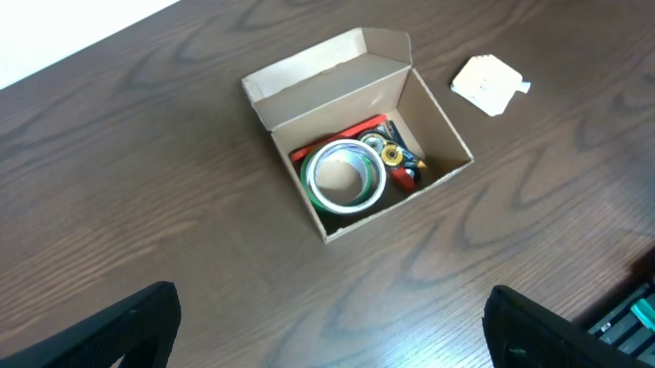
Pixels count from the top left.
What depth would a depth sensor at the camera report for point 409,98? A rough figure will do.
Answer:
roughly 44 cm
Which sits further from the lens, point 351,101 or point 199,55?
Answer:
point 199,55
Depth estimate for point 590,212, please. A rough figure will do.
Answer:
roughly 46 cm
What's the distance to point 548,65 from the camera position? A rough figure will do.
Answer:
roughly 52 cm
Work out how far point 267,171 is from the camera's viewpoint. A rough figure will do.
Answer:
roughly 48 cm
What's the camera's distance to point 554,258? A rough figure will do.
Answer:
roughly 44 cm
